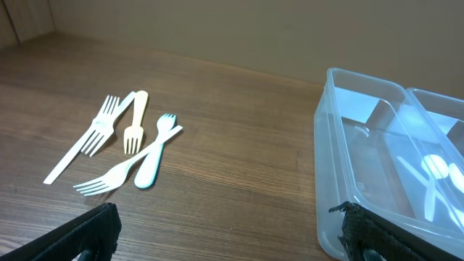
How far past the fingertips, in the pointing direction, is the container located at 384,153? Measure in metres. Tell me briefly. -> Around 0.281 m to go.
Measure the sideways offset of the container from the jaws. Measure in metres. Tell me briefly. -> My estimate is 0.267 m right.
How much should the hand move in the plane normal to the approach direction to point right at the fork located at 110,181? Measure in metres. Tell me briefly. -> Move the gripper 0.145 m left and 0.105 m down.
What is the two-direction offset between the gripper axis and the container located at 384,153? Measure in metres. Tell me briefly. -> Go 0.267 m right and 0.143 m down.
